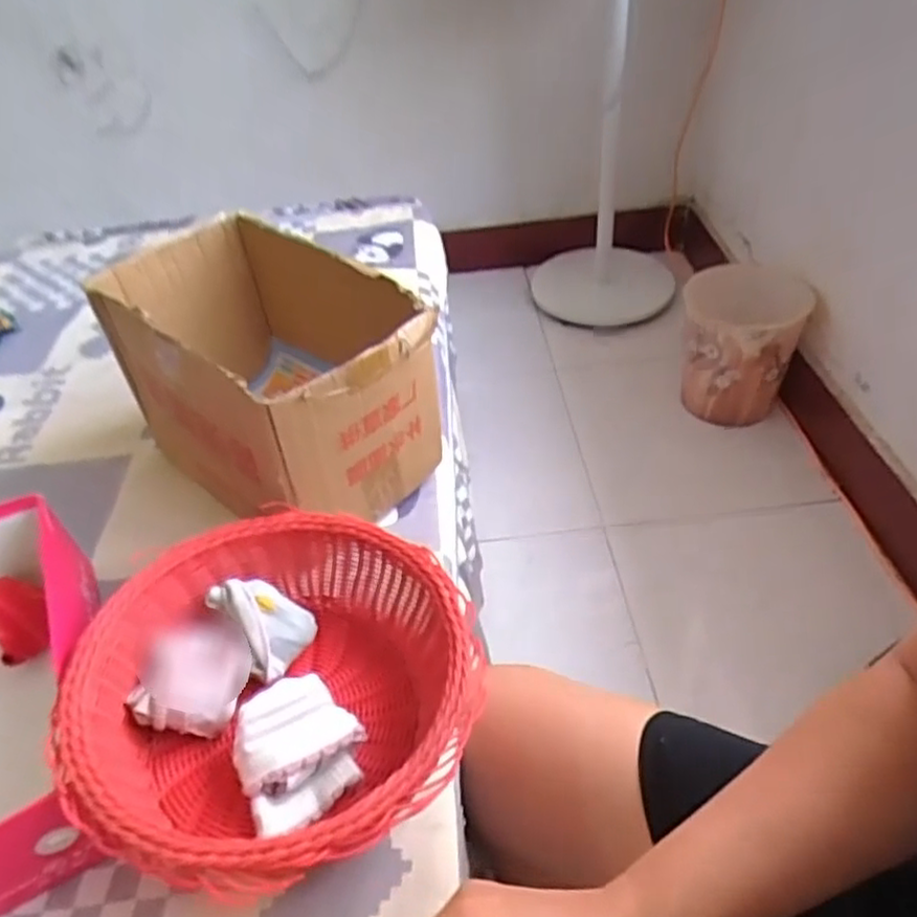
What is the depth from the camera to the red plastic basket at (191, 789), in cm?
53.1
